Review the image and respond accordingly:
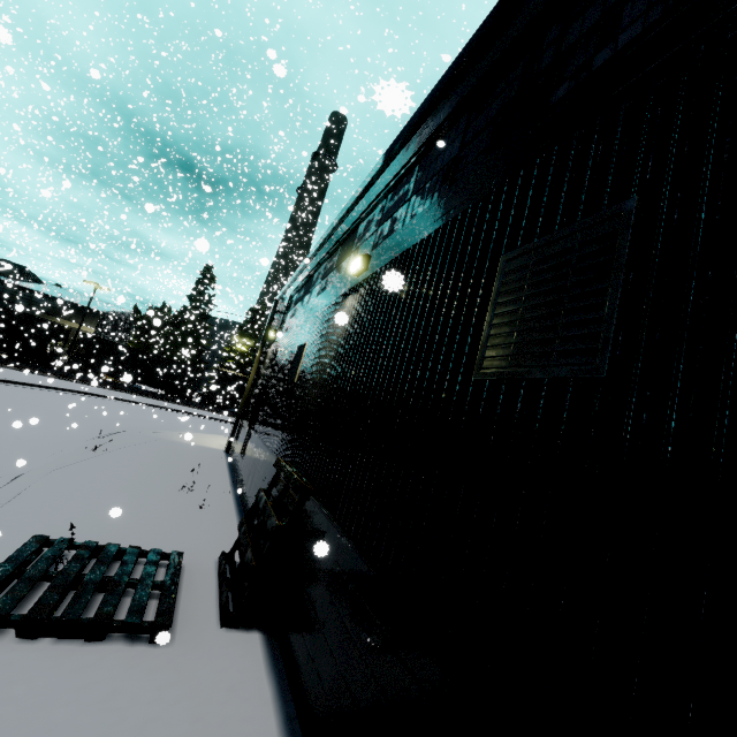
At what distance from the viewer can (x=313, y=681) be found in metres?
3.48

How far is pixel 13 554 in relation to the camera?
453 cm

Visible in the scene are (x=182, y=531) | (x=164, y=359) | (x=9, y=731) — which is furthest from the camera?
(x=164, y=359)

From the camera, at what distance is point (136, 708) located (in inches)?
125

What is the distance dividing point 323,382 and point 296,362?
2869 mm

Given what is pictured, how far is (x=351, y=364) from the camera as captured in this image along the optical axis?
537 centimetres

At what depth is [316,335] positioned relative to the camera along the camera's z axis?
26.7ft

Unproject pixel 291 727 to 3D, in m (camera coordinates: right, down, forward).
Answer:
(-0.71, 3.34, 3.43)

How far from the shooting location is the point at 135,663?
365 cm

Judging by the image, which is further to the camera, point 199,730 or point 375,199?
point 375,199

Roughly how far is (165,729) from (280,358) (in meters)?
9.47

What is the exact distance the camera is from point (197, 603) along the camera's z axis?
4.93 metres

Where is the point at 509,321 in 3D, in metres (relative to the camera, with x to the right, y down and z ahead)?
(0.98, -0.32, 2.56)

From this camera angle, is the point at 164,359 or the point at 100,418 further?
the point at 164,359

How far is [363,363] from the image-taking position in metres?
4.96

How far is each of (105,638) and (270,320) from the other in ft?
50.2

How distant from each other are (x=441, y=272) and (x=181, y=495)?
28.7 feet

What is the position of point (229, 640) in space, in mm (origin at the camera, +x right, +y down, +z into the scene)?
(-1647, 3233, 4375)

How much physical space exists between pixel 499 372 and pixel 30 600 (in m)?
5.56

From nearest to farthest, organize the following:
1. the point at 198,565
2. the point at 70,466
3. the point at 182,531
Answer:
the point at 198,565, the point at 182,531, the point at 70,466

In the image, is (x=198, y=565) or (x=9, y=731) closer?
(x=9, y=731)

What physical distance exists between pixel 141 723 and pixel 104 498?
588 centimetres

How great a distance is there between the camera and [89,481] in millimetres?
8383
